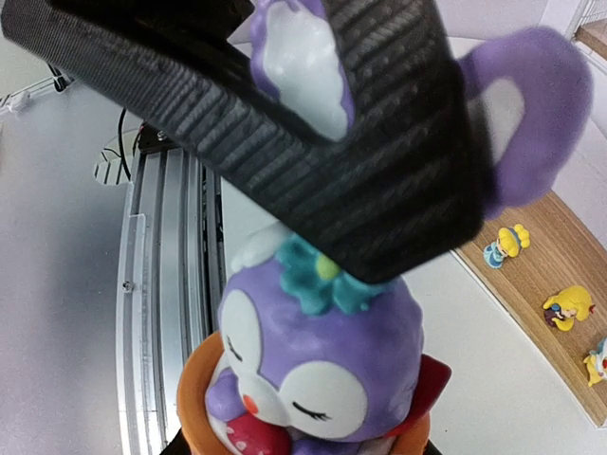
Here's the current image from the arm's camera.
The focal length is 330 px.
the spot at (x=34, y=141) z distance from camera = 16.7 inches
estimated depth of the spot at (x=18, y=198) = 14.4 inches
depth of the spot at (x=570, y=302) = 8.7 inches
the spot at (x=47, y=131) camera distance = 17.1 inches
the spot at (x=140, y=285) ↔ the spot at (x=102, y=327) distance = 2.4 inches
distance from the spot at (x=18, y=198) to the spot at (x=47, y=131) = 5.6 inches
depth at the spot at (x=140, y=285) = 11.6 inches
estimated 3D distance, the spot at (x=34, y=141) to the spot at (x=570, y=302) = 30.2 inches
